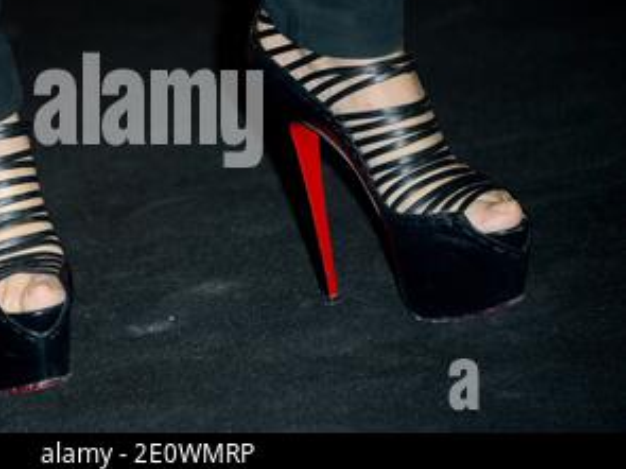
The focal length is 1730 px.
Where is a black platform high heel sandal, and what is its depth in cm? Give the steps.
Pixel: (395, 183)
Endpoints: (255, 18), (499, 306)
Span in pixels = sqrt((499 - 255)^2 + (306 - 18)^2) = 377 px
Physical span: about 25.0 cm
Distance = focal length * physical span / span in pixels = 1730 * 25.0 / 377 = 114.7 cm
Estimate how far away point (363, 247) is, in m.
1.277
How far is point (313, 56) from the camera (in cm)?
118.3
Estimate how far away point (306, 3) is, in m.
1.153
